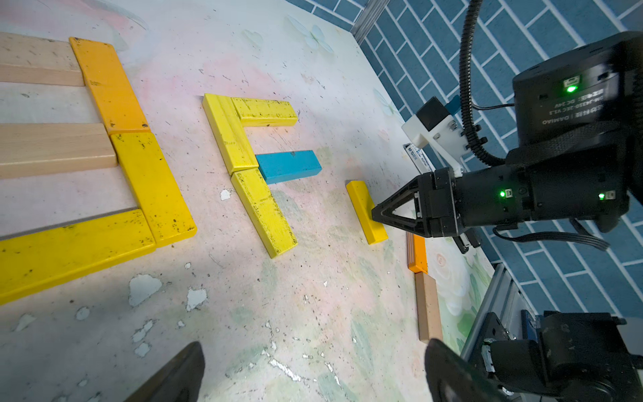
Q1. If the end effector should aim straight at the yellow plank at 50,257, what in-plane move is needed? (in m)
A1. left 0.154 / up 0.009

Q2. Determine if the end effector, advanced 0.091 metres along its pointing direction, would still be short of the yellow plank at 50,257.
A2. no

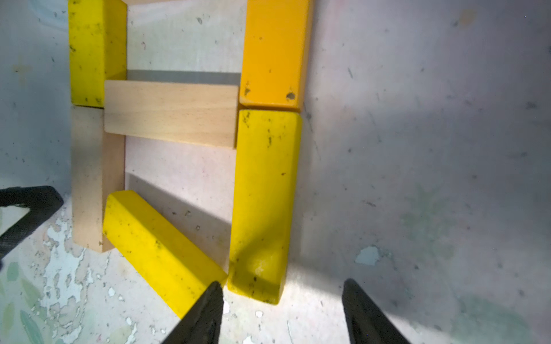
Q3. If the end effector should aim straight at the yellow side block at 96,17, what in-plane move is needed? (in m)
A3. left 0.108 / up 0.116

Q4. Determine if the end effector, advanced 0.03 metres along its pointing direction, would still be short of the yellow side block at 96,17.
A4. yes

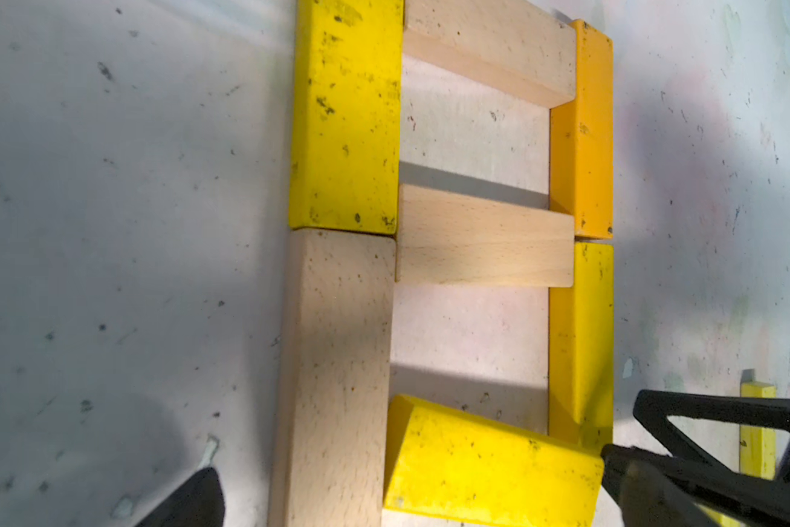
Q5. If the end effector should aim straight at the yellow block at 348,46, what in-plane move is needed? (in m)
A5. left 0.021 / up 0.082

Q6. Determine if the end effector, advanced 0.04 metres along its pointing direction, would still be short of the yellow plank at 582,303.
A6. yes

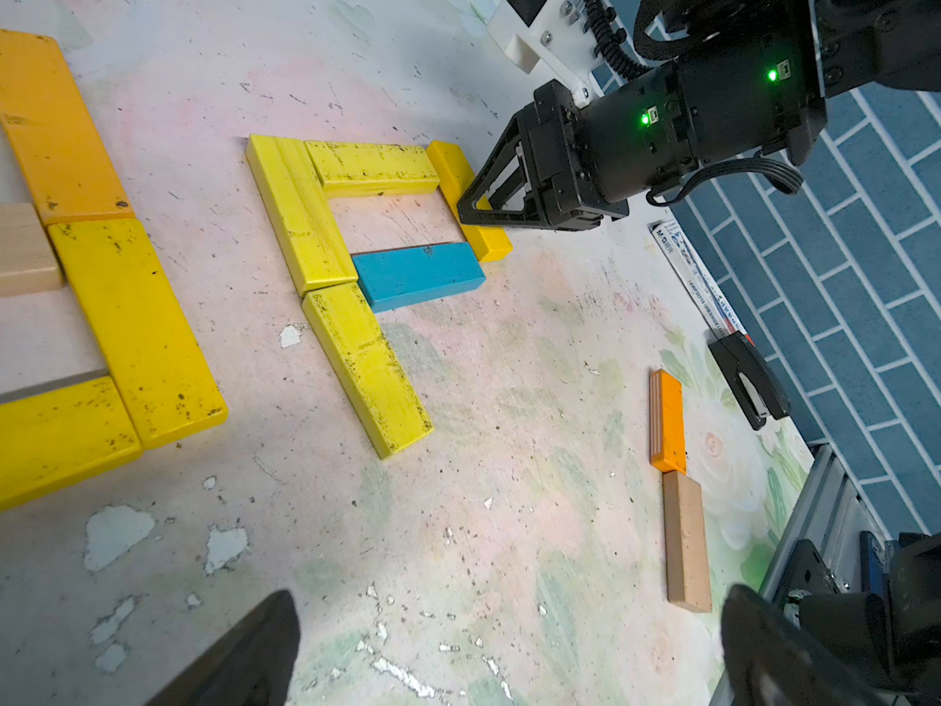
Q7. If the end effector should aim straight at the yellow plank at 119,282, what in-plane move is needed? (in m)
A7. left 0.157 / up 0.032

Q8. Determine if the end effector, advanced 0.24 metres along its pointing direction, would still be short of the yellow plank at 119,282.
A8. no

